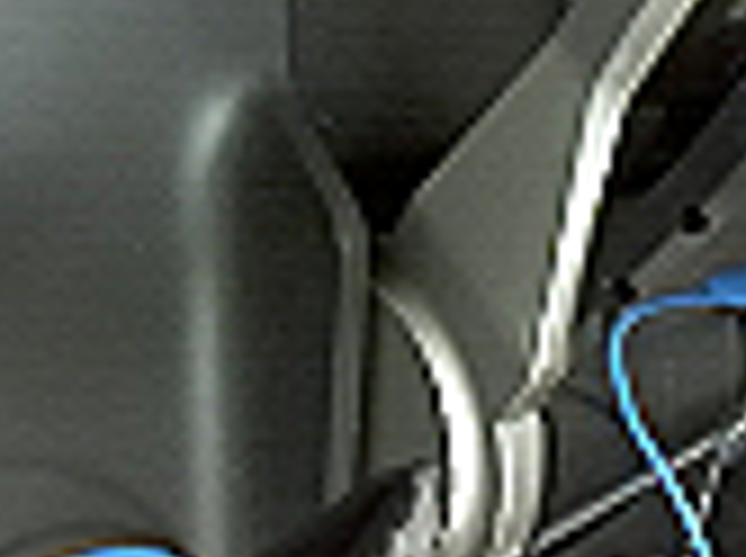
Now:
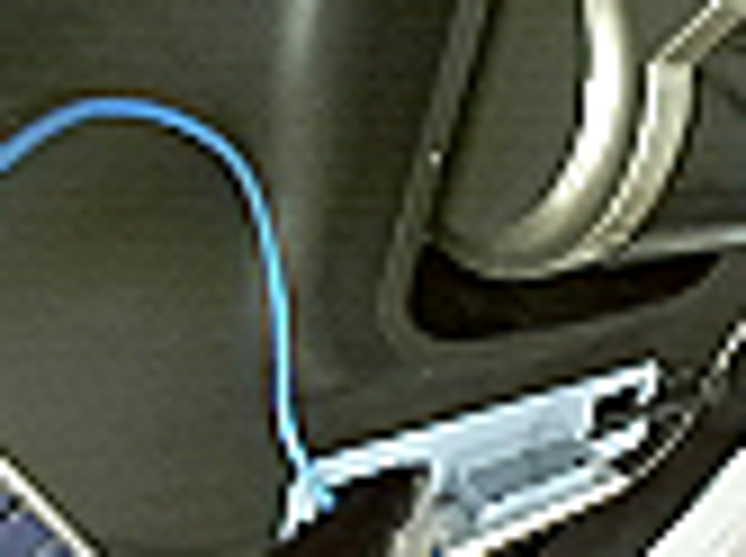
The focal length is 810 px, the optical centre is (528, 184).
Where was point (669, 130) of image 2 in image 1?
[528, 463]
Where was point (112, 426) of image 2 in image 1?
out of view
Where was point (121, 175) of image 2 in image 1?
out of view
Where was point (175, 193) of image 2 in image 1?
out of view
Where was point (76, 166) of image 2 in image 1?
out of view
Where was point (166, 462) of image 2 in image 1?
out of view
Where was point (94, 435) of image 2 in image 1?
out of view
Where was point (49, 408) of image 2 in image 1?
out of view
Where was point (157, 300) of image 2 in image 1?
out of view
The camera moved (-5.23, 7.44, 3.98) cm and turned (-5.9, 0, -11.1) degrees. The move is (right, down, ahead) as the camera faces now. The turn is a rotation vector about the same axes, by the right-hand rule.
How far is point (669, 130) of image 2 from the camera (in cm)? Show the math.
In image 1: (528, 463)
Lens distortion: small
Without the rotation = (528, 463) rotated by (5.9, 0, 11.1) degrees = (484, 368)
Parallax in y = 368 - 130 = 238 px
Pixels from centre = 368 - 184 = 184 px
Depth = (focal length × move down - pixels from centre × move ahead) / parallax = (810 × 7.44 - 184 × 3.98) / 238 = (6026.4 - 732.32) / 238 = 5294.08 / 238 = 22.2 cm
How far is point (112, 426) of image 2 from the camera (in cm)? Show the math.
In image 1: out of view, so can't triangulate
Estimated depth ≈ 23.8 cm
